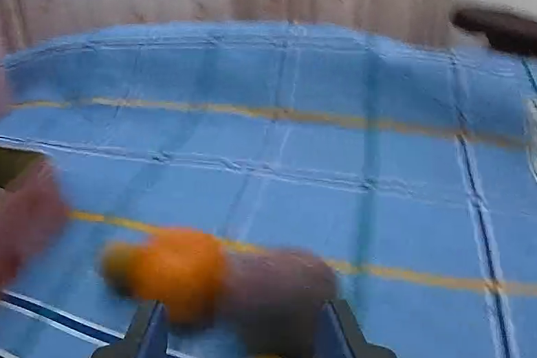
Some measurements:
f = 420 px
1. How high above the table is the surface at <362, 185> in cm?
It's 0.0cm up.
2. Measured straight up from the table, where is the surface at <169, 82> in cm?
Its height is 1.9cm.
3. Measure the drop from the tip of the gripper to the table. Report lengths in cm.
The drop is 5.7cm.
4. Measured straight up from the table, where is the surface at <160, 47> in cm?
It's 4.6cm up.
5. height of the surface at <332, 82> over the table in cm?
It's 2.8cm up.
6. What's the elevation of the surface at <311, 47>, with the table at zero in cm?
Its height is 5.0cm.
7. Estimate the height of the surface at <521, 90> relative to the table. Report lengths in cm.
It's 4.4cm up.
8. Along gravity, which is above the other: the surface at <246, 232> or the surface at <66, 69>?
The surface at <66, 69> is higher.
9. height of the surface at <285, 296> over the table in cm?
Its height is 3.8cm.
